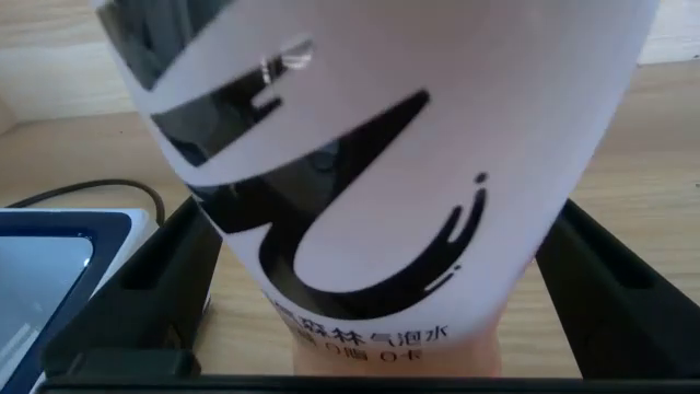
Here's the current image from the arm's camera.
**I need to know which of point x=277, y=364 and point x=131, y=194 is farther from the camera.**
It's point x=131, y=194.

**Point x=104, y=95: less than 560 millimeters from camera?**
Yes.

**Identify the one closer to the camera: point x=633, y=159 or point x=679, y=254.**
Point x=679, y=254 is closer to the camera.

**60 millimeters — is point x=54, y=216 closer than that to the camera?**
No.

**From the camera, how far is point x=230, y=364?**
Around 154 millimeters.

